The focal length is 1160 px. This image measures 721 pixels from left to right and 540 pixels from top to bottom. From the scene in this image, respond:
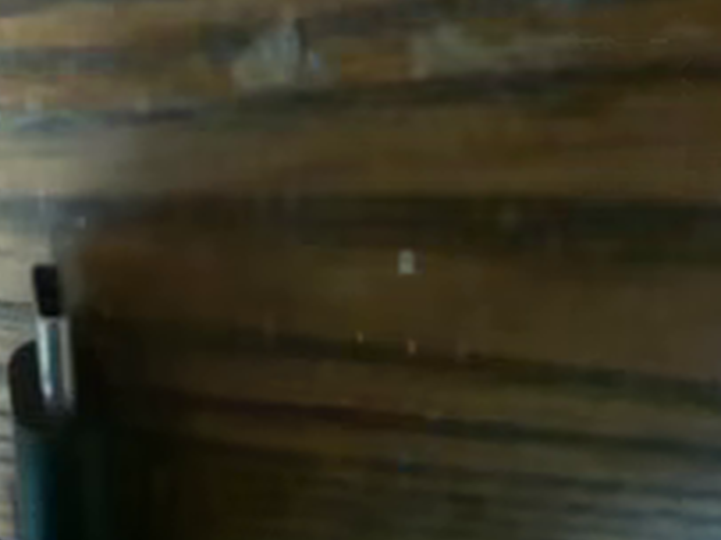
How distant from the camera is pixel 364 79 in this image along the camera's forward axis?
0.065m

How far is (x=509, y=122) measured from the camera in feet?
0.213

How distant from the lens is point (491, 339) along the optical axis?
7.3cm

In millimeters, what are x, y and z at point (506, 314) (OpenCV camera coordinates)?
(8, 2, 72)

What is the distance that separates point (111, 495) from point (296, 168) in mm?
33

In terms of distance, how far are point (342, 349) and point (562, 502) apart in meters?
0.017

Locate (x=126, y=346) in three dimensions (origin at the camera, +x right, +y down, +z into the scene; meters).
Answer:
(-0.017, 0.006, 0.082)

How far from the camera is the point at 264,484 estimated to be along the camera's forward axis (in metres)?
0.085

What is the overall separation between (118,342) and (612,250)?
0.035m

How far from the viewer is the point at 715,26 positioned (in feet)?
0.194

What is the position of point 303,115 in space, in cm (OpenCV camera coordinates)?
(-0.3, -0.9, 6.8)

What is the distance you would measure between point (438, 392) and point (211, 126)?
0.022 m

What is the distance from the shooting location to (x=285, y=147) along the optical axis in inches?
2.73

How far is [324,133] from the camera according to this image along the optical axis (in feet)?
0.223

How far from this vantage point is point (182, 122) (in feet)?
0.231

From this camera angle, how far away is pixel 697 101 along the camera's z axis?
2.42 inches

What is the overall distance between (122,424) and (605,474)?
0.112ft
